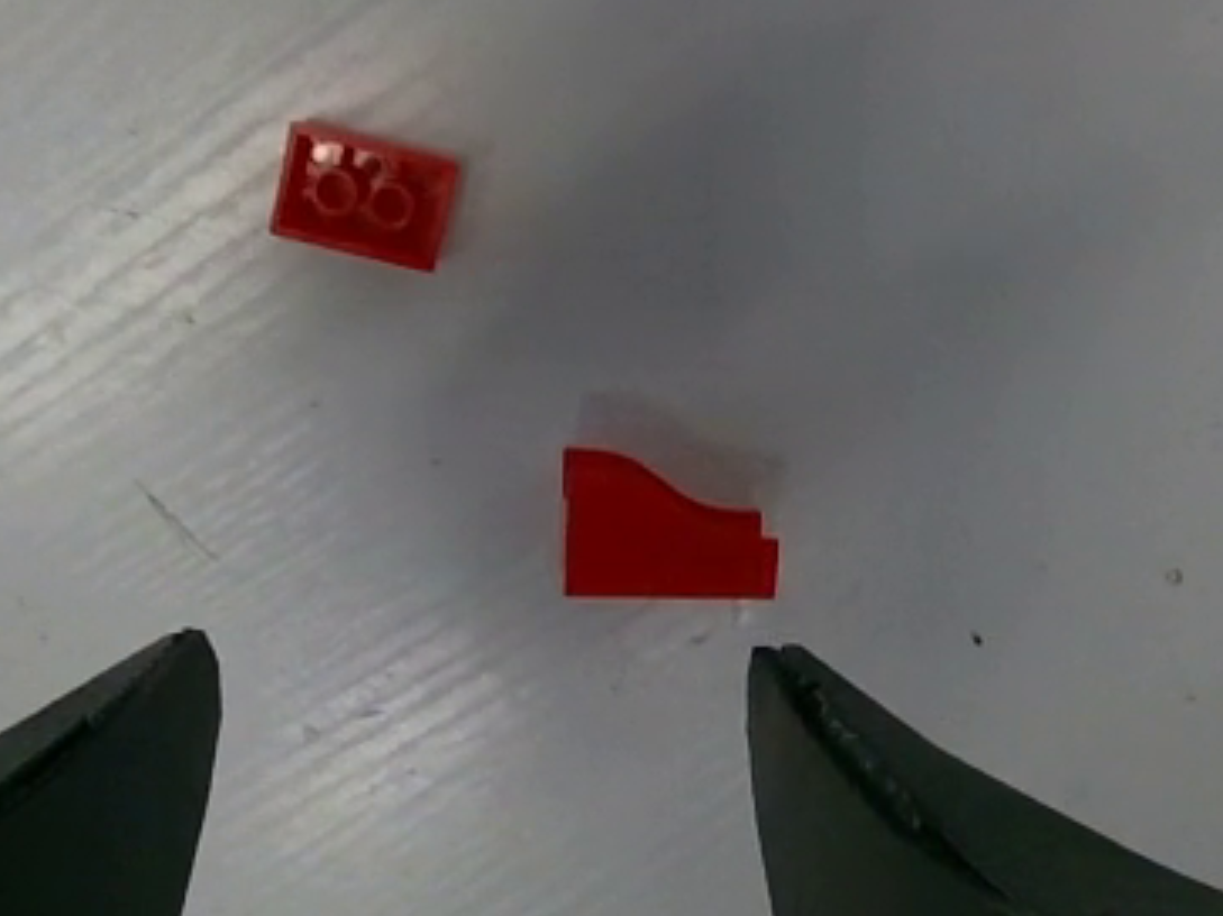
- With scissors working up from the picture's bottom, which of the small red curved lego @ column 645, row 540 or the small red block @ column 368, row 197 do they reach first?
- the small red curved lego
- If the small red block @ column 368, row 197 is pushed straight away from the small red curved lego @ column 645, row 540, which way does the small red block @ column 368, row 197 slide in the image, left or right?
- left
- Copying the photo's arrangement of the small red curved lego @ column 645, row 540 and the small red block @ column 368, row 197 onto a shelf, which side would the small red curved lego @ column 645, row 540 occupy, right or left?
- right
